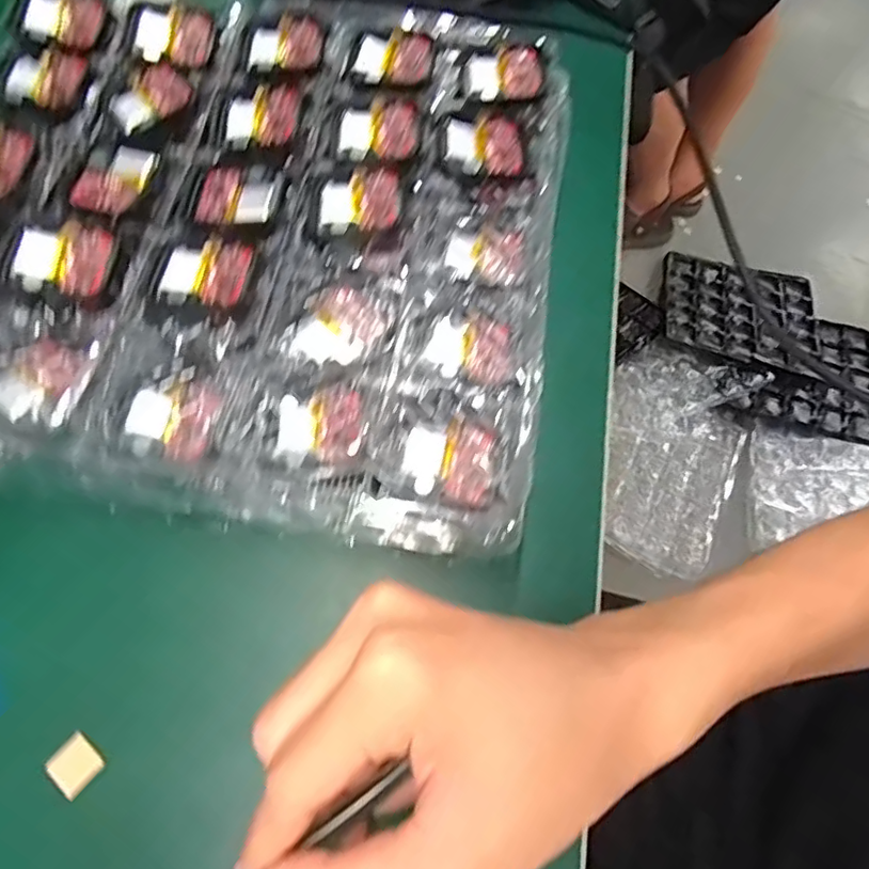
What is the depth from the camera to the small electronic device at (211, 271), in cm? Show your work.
Edge pixels: (160, 275), (251, 274)
Physical span parallel to the image plane ≈ 3.7 cm
Apparent span = √((251 - 160)² + (275 - 274)²) = 91 px
Focal length ≈ 600 px
Depth = focal length · physical span / apparent span = 600 · 3.7 / 91 = 24.4 cm
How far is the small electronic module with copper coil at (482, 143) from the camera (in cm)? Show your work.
Edge pixels: (441, 147), (523, 147)
Physical span parallel to the image plane ≈ 3.9 cm
Apparent span = 523 - 441 = 82 px
Depth = focal length · physical span / apparent span = 600 · 3.9 / 82 = 28.5 cm
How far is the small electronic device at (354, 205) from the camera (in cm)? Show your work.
Edge pixels: (318, 201), (401, 201)
Physical span parallel to the image plane ≈ 3.7 cm
Apparent span = 401 - 318 = 83 px
Depth = focal length · physical span / apparent span = 600 · 3.7 / 83 = 26.7 cm
